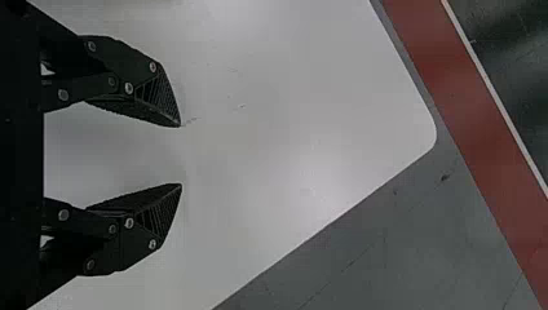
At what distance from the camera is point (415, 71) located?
1876 millimetres

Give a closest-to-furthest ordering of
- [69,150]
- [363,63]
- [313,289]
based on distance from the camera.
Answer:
[69,150]
[363,63]
[313,289]

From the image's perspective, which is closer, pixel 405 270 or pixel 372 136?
pixel 372 136

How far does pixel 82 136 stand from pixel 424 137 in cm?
38.0

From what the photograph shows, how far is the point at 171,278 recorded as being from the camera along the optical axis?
198mm

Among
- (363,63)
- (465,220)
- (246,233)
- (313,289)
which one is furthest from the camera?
(465,220)

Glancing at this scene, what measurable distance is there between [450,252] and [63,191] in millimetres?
1822

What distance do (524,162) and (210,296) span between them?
9.419ft

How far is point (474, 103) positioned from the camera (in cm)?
213.5

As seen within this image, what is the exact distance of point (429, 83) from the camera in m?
1.915

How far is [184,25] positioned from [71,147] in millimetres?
143

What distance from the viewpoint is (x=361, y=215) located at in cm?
132.2

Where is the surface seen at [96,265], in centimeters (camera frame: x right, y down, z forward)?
(-7.7, 4.7, 11.7)

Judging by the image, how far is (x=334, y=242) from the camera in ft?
3.985

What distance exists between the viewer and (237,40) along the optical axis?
0.913 feet

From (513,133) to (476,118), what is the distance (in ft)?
1.663

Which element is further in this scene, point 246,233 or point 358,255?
point 358,255

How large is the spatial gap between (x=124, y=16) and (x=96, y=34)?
0.030m

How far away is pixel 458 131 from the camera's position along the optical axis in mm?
1912

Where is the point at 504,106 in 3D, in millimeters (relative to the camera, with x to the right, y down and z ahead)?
(1920, -401, 2356)

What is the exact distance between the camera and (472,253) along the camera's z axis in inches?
64.06

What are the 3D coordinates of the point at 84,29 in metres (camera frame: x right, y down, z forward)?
(-0.150, -0.097, 0.215)

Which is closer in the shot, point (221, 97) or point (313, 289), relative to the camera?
point (221, 97)
